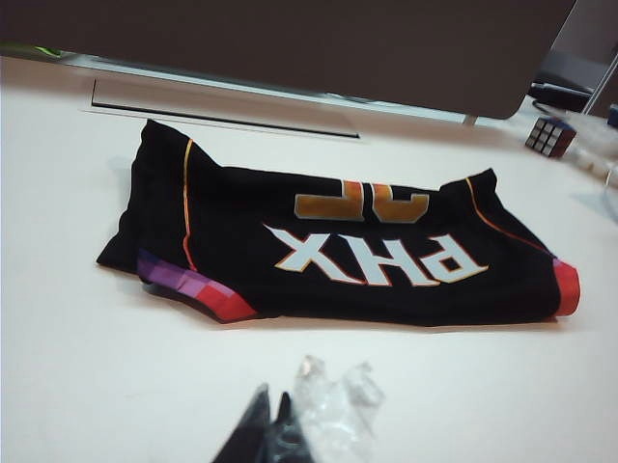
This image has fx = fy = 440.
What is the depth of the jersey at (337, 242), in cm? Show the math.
Real size ≈ 42.1 cm
Endpoints: (125, 212), (579, 278)
Size in the image = sqrt((579 - 125)^2 + (278 - 212)^2) = 459 px
Distance = focal length * real size / size in the image = 440 * 42.1 / 459 = 40.4 cm
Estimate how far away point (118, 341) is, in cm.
27.3
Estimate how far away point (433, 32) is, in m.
0.779
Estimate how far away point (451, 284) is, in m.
0.403
